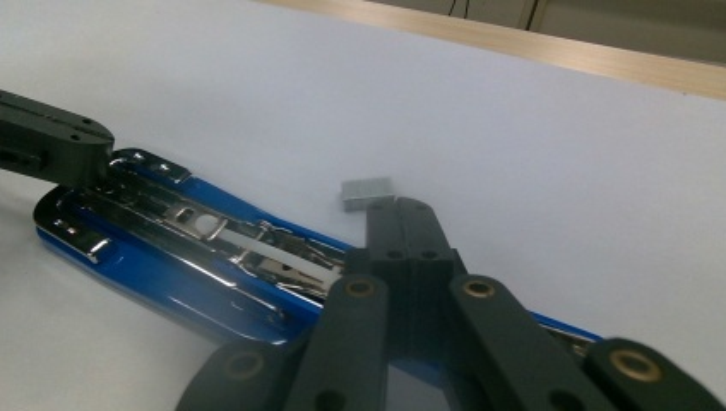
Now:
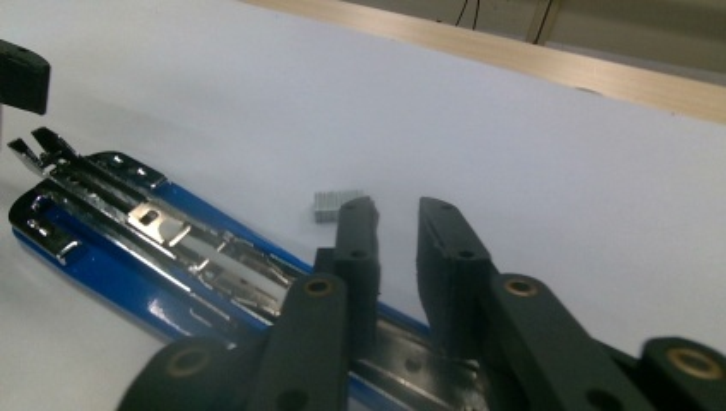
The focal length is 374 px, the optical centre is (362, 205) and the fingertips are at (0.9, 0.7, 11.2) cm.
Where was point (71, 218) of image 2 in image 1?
[98, 218]
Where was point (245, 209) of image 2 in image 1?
[270, 201]
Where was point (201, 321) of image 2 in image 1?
[243, 312]
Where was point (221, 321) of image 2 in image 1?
[266, 311]
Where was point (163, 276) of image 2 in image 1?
[201, 272]
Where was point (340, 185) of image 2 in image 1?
[362, 173]
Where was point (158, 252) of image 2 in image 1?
[196, 247]
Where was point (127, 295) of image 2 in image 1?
[162, 290]
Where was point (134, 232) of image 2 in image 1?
[170, 229]
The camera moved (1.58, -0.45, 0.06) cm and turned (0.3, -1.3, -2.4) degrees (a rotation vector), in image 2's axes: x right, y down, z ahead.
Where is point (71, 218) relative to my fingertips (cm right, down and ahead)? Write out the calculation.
Match in image 1: (98, 218)
Lens distortion: small
With the camera's turn undone = (98, 218) rotated by (-0.3, 1.3, 2.4) degrees = (110, 209)
Parallax in x = 110 - 71 = 39 px
Pixels from centre = 110 - 362 = -252 px
Depth = (focal length × move right - pixels from centre × move ahead) / parallax = (374 × 1.58 - (-252) × 0.06) / 39 = (590.92 - (-15.12)) / 39 = 606.04 / 39 = 15.5 cm
Right of the camera ≈ -12.2 cm
Down from the camera ≈ 0.6 cm
Offset = (right, down, depth) - fingertips = (-12.2, 0.6, 15.5) - (0.9, 0.7, 11.2) = (-13.1, -0.1, 4.3) cm
Between the fingers? no
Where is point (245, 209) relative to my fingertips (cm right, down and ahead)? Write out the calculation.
Match in image 1: (270, 201)
Lens distortion: small
With the camera's turn undone = (270, 201) rotated by (-0.3, 1.3, 2.4) degrees = (279, 199)
Parallax in x = 279 - 245 = 34 px
Pixels from centre = 279 - 362 = -83 px
Depth = (focal length × move right - pixels from centre × move ahead) / parallax = (374 × 1.58 - (-83) × 0.06) / 34 = (590.92 - (-4.98)) / 34 = 595.9 / 34 = 17.5 cm
Right of the camera = (x - centre x) × depth / focal length = (245 - 362) × 17.5 / 374 = -5.5 cm
Down from the camera = (y - centre y) × depth / focal length = (209 - 205) × 17.5 / 374 = 0.2 cm
Offset = (right, down, depth) - fingertips = (-5.5, 0.2, 17.5) - (0.9, 0.7, 11.2) = (-6.4, -0.5, 6.3) cm
Between the fingers? no
